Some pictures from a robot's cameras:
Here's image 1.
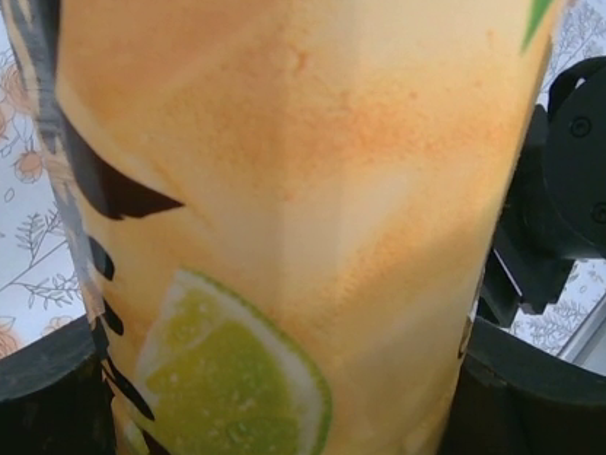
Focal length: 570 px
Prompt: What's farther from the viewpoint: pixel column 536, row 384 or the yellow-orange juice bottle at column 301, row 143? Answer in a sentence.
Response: Comparing pixel column 536, row 384 with the yellow-orange juice bottle at column 301, row 143, the object at greater depth is pixel column 536, row 384.

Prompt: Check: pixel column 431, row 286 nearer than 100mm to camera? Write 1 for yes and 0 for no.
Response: 1

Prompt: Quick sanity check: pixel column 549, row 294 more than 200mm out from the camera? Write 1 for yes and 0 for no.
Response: 1

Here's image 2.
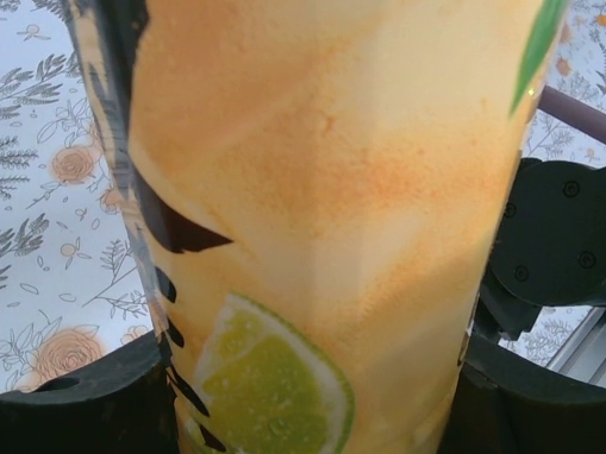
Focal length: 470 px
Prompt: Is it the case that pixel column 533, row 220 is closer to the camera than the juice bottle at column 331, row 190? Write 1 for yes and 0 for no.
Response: 0

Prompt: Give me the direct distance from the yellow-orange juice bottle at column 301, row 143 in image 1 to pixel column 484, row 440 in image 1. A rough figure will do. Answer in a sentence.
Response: In the real scene, the yellow-orange juice bottle at column 301, row 143 in image 1 and pixel column 484, row 440 in image 1 are separated by 50mm, point to point.

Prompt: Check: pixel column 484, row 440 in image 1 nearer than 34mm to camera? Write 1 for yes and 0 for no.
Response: 0

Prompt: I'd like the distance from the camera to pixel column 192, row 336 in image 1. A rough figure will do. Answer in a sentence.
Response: From where the picture was taken, pixel column 192, row 336 in image 1 is about 67mm away.

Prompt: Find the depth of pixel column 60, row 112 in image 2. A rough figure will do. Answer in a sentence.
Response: The range from the camera to pixel column 60, row 112 in image 2 is 356mm.

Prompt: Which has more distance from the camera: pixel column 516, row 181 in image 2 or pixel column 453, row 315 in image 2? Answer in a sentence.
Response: Of pixel column 453, row 315 in image 2 and pixel column 516, row 181 in image 2, the more distant from the viewpoint is pixel column 516, row 181 in image 2.

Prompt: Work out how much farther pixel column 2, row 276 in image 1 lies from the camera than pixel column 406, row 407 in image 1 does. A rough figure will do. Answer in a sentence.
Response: With pixel column 406, row 407 in image 1 set to zero depth, pixel column 2, row 276 in image 1 sits at 247mm.

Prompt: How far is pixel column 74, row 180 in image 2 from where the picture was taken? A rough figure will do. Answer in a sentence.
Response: The range from the camera to pixel column 74, row 180 in image 2 is 346mm.

